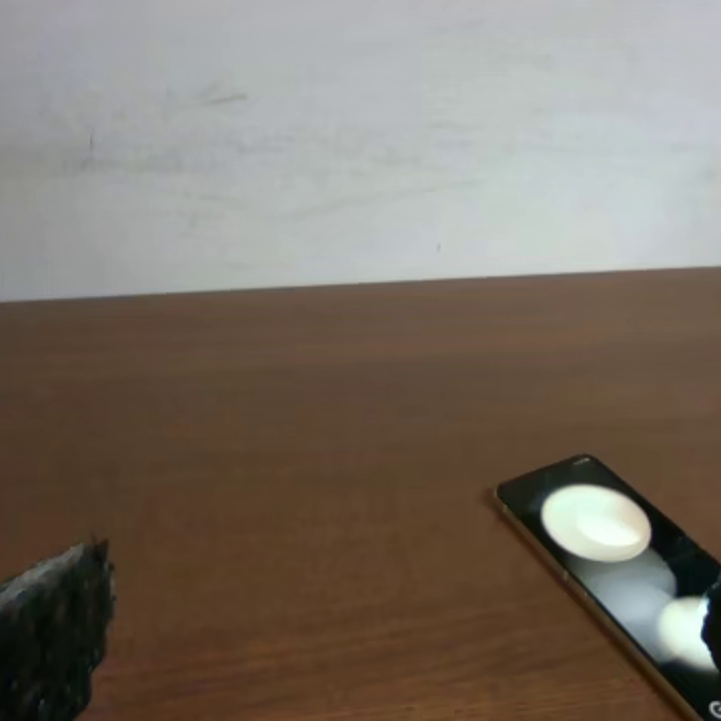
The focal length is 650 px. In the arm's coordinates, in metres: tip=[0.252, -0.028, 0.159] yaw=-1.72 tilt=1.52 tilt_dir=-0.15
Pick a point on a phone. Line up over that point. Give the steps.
Phone: pixel (633, 563)
Spot straight below the gripper: below the image
Error right in the image ≈ 0.102 m
Error up in the image ≈ 0.163 m
Image right, in the arm's axes = (cos(yaw), sin(yaw)) = (cos(-1.72), sin(-1.72)) = (-0.149, -0.989)
Image up, in the arm's axes = (-sin(yaw), cos(yaw)) = (0.989, -0.149)
Move = error right × image right + error up × image up = 0.102 × (-0.149, -0.989) + 0.163 × (0.989, -0.149) = (0.146, -0.125) m
Target = tip + move = (0.252, -0.028) + (0.146, -0.125) = (0.398, -0.153) m
Distance to move = √(0.146² + (-0.125)²) = 0.192 m
Lined up already (within 0.02 m)? 0.192 ≥ 0.02, so no
